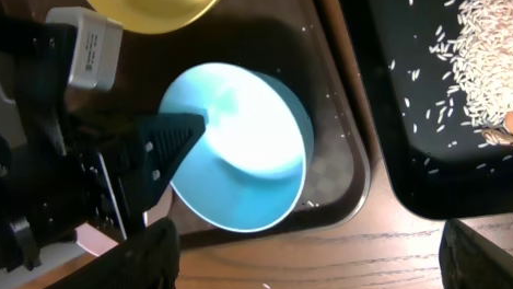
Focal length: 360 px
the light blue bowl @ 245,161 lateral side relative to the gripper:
left
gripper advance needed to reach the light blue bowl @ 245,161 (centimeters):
17.2
